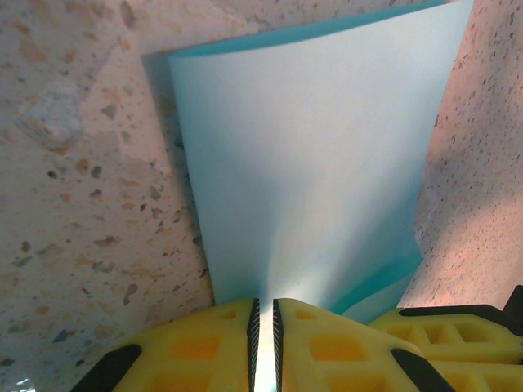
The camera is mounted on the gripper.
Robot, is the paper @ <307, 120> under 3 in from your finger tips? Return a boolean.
true
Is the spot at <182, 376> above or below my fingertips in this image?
below
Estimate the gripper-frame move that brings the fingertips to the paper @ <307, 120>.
right 0.4 in / up 2.1 in / forward 0.4 in
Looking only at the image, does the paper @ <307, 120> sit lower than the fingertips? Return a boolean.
false
